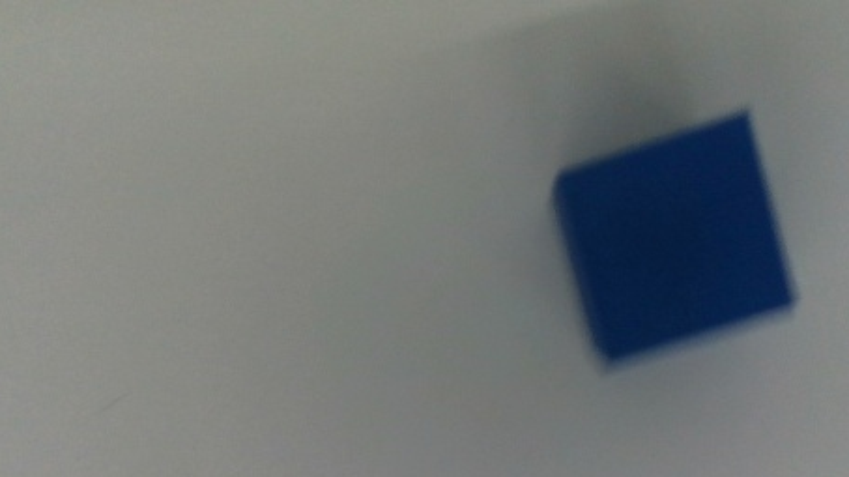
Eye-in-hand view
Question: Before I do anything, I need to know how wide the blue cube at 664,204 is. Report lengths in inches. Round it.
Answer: ~2 inches.

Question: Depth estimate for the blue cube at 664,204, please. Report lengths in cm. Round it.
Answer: ~21 centimetres.

